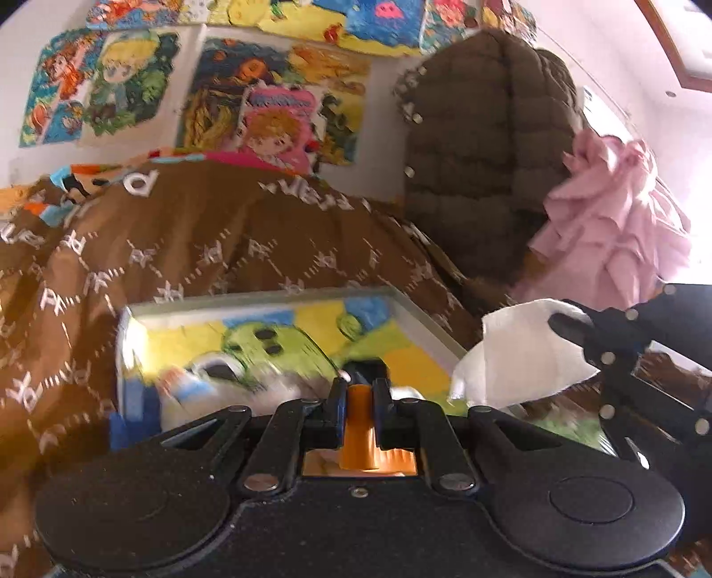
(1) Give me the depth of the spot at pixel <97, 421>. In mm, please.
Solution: Its depth is about 193 millimetres.
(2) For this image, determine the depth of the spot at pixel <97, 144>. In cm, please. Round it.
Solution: 63 centimetres.
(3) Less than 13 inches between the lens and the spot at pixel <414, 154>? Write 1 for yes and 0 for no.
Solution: 0
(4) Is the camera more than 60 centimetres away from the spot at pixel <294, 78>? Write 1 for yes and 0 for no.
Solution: 1
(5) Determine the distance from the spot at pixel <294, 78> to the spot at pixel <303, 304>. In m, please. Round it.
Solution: Straight line: 0.78 metres.
